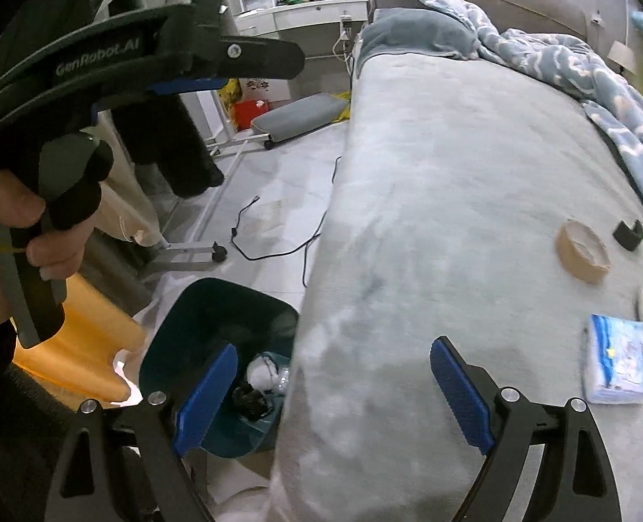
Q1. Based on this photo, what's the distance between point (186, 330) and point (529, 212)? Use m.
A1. They're about 0.48 m apart.

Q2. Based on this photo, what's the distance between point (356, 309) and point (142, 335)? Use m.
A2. They're about 0.74 m apart.

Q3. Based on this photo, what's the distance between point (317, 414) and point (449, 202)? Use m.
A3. They're about 0.18 m apart.

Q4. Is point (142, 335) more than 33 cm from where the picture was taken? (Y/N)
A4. Y

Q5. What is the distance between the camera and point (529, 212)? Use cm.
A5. 17 cm, roughly.

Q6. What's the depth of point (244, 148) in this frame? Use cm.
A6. Point (244, 148) sits about 118 cm away.

